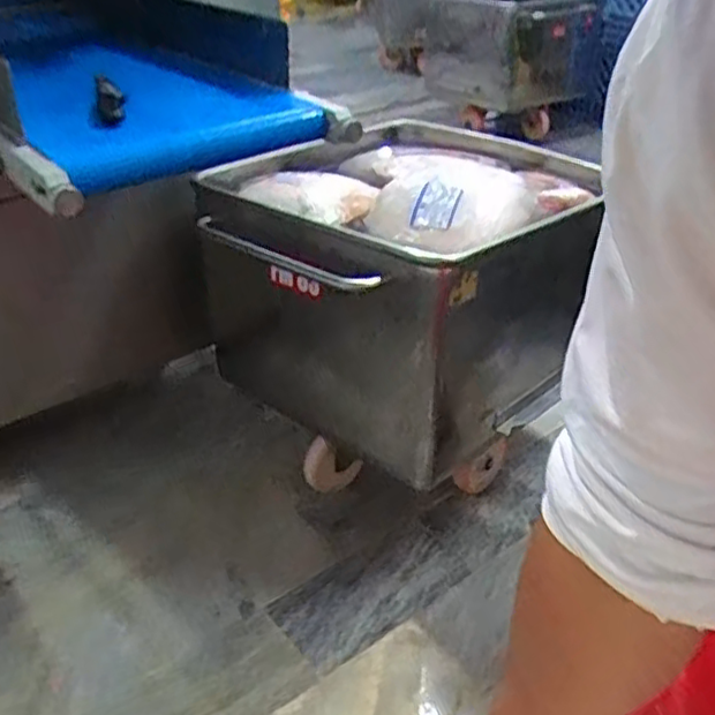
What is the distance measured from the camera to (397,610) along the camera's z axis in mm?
1469

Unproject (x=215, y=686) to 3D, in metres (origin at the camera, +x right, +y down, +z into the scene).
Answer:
(-0.250, 0.579, 1.339)

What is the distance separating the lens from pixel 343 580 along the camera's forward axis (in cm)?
153.5

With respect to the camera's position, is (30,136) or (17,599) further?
(17,599)

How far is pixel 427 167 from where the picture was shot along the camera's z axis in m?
1.443

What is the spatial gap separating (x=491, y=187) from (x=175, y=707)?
106.4cm

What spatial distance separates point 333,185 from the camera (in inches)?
57.30

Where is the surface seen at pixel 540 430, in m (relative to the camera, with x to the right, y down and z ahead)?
(0.444, 0.178, 1.850)

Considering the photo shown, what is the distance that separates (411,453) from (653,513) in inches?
41.92

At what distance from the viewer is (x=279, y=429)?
5.924ft

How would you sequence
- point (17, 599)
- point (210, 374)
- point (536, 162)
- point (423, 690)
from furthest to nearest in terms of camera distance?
point (210, 374)
point (536, 162)
point (17, 599)
point (423, 690)

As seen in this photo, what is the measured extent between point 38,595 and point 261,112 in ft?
3.394

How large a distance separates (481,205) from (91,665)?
3.523 ft

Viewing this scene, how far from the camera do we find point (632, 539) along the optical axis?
339 mm

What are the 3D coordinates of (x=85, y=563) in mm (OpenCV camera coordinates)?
(-553, 419, 1551)

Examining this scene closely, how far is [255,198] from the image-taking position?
1.463 m

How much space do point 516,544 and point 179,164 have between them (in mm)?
995

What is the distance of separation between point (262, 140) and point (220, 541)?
0.907 m

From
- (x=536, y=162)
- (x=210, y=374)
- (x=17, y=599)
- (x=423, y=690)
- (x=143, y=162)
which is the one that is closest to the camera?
(x=143, y=162)

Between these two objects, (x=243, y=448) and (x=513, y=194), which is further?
(x=243, y=448)

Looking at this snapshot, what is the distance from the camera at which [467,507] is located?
167.6 cm

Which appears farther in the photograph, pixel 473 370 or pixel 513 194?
pixel 473 370

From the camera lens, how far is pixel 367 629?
1.436 meters
